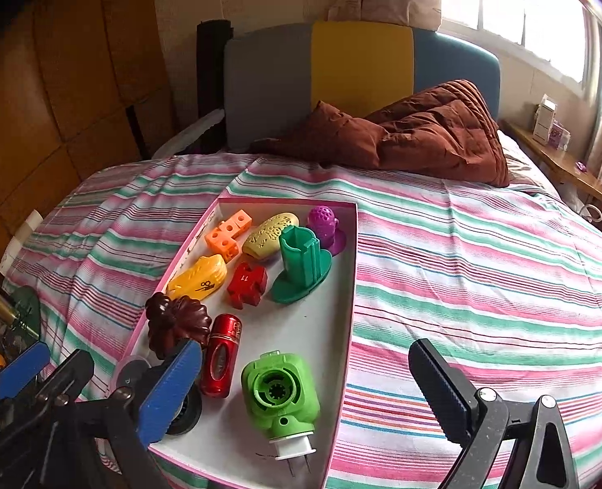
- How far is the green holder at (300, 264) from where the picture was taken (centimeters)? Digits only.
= 21.7
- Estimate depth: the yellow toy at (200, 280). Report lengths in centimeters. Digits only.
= 23.0
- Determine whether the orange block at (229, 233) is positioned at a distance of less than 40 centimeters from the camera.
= Yes
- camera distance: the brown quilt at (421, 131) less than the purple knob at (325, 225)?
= No
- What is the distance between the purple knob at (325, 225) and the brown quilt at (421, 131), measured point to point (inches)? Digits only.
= 12.1
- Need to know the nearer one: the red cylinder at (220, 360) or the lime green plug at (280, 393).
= lime green plug
